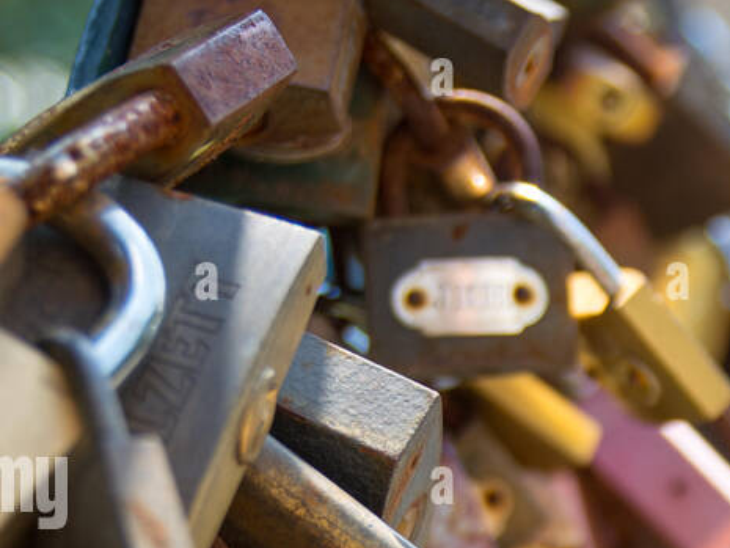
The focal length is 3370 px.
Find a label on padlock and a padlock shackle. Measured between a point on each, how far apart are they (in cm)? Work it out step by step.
Label on padlock: pixel (470, 295), depth ≈ 50.5 cm
Padlock shackle: pixel (564, 231), depth ≈ 50.9 cm
Difference in the image plane ≈ 1.7 cm
Depth difference = 50.9 - 50.5 = 0.4 cm
Distance = sqrt(difference in the image plane^2 + depth difference^2) = sqrt(1.7^2 + 0.4^2) = 1.7 cm
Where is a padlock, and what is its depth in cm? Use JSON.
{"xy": [121, 540], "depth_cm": 40.0}
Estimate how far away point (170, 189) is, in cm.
45.4
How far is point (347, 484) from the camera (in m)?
0.460
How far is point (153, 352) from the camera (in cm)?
43.0
